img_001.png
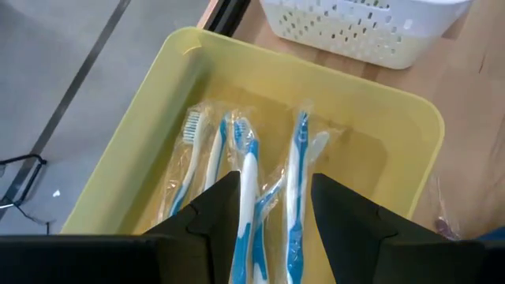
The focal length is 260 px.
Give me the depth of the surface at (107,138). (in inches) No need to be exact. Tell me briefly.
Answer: Estimated at 52 inches.
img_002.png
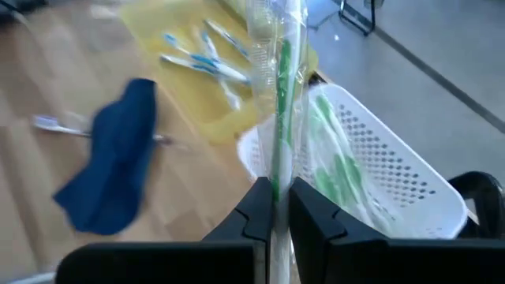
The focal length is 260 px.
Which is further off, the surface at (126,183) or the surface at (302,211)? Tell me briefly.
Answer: The surface at (126,183) is deeper.
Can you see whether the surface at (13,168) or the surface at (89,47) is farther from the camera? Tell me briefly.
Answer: The farther one is the surface at (89,47).
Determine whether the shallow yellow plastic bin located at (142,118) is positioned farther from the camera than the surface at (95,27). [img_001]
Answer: No.
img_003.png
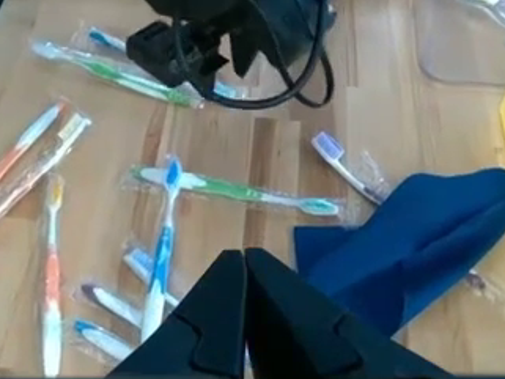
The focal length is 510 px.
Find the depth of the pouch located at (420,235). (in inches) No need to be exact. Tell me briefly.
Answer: It's about 16 inches away.
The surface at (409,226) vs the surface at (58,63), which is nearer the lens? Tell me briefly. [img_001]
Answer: The nearer one is the surface at (409,226).
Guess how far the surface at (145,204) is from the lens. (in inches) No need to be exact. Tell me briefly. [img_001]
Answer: Its depth is about 9 inches.
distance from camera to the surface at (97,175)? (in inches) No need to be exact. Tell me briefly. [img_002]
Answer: It's about 12 inches away.
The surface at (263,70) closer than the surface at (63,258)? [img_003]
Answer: No.
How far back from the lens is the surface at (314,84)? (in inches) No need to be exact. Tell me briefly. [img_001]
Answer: Estimated at 7 inches.
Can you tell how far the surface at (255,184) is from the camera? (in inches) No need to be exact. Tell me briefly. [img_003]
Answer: The camera is 18 inches from the surface at (255,184).
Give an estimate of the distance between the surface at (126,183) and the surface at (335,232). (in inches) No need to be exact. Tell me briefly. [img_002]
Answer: roughly 12 inches
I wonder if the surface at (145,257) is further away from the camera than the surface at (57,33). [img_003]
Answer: No.
